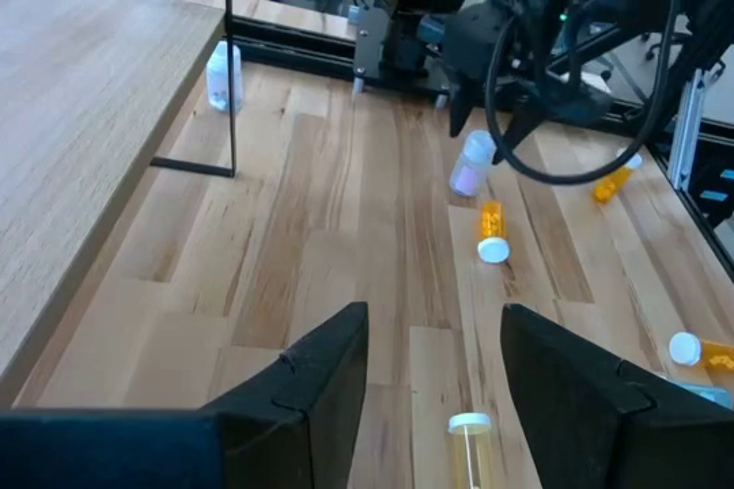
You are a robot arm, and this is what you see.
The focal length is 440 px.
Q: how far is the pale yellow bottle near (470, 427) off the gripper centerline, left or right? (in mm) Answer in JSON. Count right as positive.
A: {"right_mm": 32}
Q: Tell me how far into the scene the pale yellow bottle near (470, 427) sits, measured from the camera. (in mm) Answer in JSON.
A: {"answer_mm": 276}
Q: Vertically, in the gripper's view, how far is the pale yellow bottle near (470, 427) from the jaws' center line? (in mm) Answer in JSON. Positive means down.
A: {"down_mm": 145}
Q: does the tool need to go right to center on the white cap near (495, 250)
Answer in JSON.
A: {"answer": true}
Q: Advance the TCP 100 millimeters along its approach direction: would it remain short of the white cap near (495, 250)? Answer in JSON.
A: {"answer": true}
